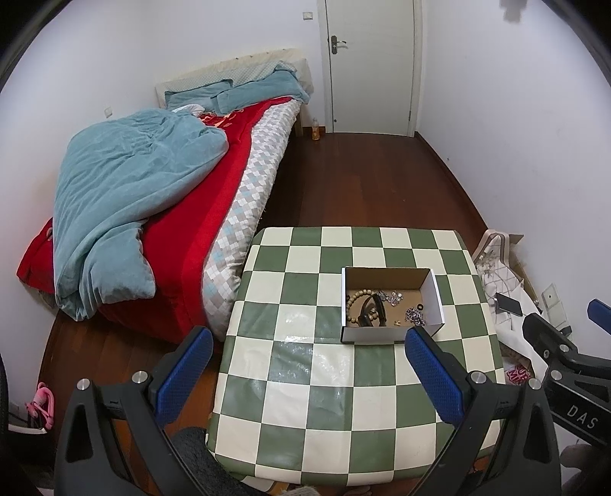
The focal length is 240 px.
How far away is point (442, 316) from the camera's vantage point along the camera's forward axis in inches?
13.76

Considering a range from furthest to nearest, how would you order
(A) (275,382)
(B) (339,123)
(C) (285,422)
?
(B) (339,123) > (A) (275,382) > (C) (285,422)

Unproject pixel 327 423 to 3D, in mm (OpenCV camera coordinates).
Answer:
(32, 273, 318)

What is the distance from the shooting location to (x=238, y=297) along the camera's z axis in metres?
0.489

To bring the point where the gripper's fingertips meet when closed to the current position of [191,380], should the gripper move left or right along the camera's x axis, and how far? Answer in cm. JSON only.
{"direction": "left", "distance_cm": 5.0}

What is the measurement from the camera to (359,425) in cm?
31.0

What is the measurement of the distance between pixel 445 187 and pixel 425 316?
4.843 ft

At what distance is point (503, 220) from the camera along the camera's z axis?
90.9 cm

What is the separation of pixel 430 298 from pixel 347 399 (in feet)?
0.800

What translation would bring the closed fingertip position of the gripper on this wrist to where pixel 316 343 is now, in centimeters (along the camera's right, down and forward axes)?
(1.6, 12.1, 28.5)

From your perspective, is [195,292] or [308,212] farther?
[308,212]

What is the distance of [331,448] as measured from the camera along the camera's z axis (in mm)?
288

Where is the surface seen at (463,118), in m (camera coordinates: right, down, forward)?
(1.062, -0.962, 1.111)

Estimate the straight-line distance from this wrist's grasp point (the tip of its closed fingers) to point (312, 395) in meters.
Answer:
0.298

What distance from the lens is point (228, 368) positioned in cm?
38.8

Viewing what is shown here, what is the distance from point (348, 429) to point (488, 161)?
1452 mm

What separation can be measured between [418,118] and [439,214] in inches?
52.60

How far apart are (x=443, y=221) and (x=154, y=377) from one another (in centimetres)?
150.0

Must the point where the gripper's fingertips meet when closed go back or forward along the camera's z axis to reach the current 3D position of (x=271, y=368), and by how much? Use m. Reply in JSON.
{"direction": "forward", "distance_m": 0.258}

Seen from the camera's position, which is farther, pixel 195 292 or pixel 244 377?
pixel 195 292

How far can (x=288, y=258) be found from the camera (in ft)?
1.812

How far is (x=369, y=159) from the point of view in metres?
1.746

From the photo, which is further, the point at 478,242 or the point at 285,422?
the point at 478,242

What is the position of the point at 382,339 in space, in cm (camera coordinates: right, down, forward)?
(13.7, 14.7, 39.4)

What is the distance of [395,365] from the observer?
37.3 cm

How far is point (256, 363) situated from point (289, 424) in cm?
13.0

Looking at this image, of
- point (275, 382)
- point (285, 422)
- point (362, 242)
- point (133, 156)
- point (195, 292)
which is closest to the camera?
point (285, 422)
